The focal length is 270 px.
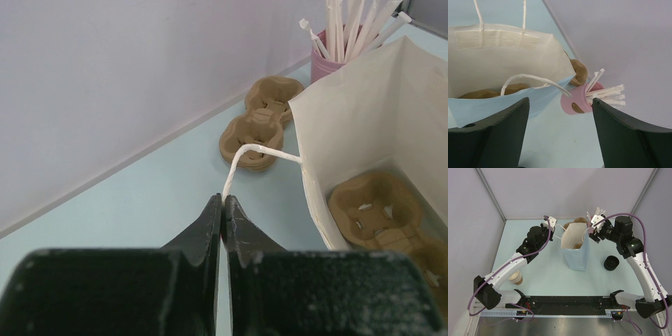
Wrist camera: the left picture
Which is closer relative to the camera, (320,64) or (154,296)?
(154,296)

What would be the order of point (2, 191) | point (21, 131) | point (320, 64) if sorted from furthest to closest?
1. point (2, 191)
2. point (21, 131)
3. point (320, 64)

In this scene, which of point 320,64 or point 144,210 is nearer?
point 320,64

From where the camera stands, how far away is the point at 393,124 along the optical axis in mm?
311

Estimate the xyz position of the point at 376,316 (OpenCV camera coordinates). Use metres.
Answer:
(0.017, 0.016, 0.030)

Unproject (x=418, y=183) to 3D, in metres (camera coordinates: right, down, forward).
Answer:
(0.240, 0.017, 0.338)

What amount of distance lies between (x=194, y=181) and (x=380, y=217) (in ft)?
1.063

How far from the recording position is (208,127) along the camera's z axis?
1.997 ft

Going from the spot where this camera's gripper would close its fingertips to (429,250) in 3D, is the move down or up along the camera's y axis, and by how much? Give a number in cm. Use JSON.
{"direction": "down", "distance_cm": 8.3}

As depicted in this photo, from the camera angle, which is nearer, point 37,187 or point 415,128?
point 415,128

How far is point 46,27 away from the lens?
0.386m

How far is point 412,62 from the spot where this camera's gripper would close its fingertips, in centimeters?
21.4

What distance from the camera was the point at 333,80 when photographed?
0.251m

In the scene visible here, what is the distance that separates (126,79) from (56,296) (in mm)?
524

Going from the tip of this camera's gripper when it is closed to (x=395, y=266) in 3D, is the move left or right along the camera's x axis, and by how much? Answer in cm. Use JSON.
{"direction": "right", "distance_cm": 2.2}

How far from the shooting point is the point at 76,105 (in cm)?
48.3

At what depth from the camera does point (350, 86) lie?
10.25 inches

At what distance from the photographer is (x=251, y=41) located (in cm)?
57.1

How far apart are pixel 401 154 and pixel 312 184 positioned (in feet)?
0.596

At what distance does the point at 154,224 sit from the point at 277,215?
225 millimetres

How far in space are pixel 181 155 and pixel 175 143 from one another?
0.131 ft

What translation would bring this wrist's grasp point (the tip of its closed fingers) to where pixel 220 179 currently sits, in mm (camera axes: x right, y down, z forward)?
(-10, -1, 380)

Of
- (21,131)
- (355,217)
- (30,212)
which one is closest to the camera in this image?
(355,217)

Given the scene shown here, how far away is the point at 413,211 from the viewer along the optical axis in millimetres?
356

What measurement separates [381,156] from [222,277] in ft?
0.964

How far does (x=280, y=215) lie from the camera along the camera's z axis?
1.520 feet

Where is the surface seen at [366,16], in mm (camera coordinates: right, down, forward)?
(222, -242, 429)
